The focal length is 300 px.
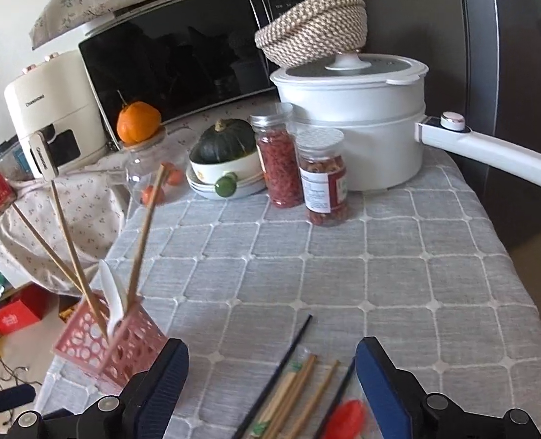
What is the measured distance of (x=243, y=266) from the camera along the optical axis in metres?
0.374

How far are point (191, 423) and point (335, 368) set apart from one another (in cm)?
14.3

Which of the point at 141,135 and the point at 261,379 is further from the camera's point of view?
the point at 141,135

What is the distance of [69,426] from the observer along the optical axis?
0.059 m

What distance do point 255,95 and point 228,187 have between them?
30.4 centimetres

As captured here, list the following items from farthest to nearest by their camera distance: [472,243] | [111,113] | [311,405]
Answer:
[111,113] > [472,243] > [311,405]

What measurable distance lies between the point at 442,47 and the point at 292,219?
435 mm

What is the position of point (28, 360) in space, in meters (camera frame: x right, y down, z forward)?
(-0.808, 0.425, 0.679)

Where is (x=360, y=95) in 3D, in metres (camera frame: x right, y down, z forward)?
(0.107, -0.153, 0.337)

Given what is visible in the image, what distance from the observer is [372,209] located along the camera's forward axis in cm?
40.5

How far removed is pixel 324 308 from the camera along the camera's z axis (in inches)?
11.83

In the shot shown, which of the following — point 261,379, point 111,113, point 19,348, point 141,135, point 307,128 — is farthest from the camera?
point 19,348

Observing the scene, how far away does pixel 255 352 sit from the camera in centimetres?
27.4

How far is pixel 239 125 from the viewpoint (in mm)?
489

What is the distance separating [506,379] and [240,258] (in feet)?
1.101

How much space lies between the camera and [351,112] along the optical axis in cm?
35.5

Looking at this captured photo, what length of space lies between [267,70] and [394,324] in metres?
0.534

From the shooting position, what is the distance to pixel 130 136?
46.4cm

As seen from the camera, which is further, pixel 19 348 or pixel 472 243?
pixel 19 348

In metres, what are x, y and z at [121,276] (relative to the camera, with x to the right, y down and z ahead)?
(-0.223, 0.079, 0.408)

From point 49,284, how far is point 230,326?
62.0 centimetres

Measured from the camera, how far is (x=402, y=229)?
1.196 ft

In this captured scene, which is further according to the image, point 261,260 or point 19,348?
point 19,348
